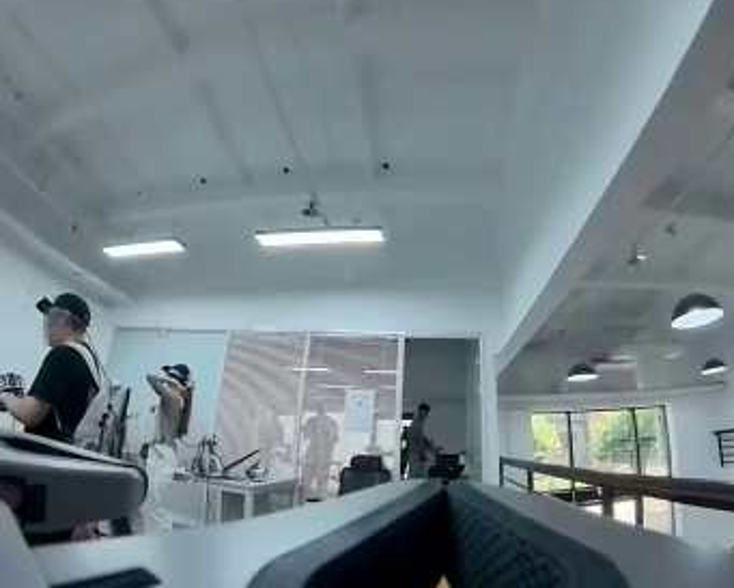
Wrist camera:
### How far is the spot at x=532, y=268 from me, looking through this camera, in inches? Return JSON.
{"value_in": 86.1}

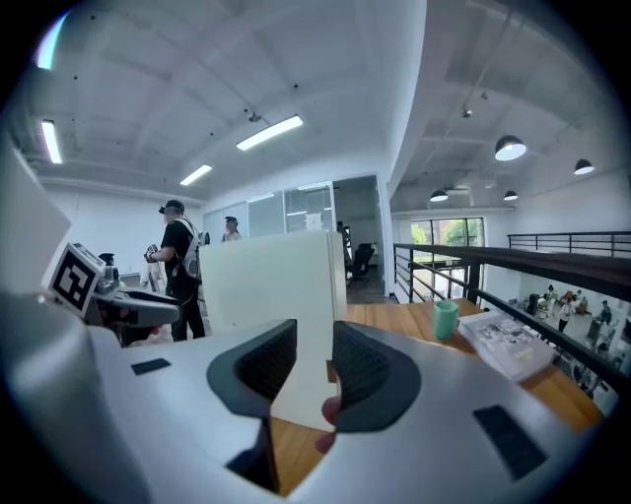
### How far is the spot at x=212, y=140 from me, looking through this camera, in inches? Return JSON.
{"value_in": 96.4}

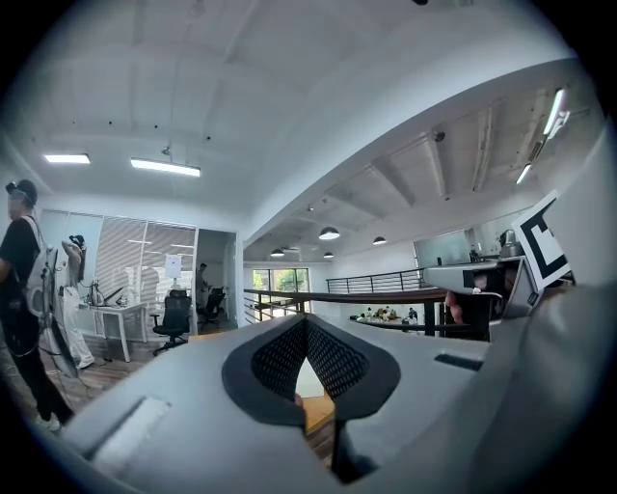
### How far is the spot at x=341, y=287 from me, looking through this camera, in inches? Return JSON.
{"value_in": 305.7}

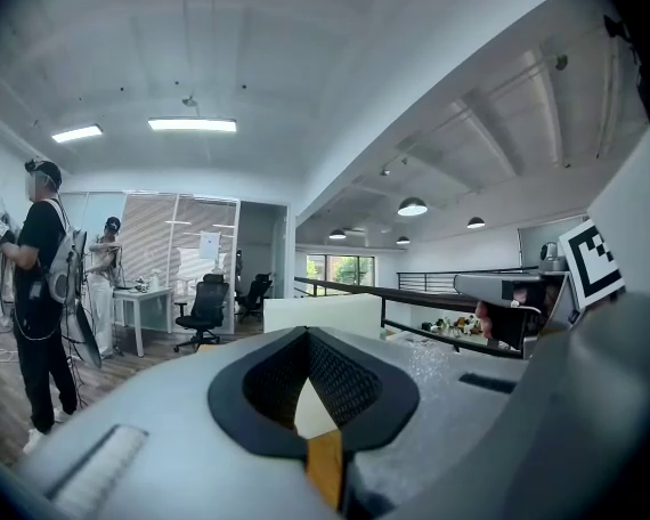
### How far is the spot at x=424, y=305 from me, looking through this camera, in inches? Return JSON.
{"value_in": 36.5}

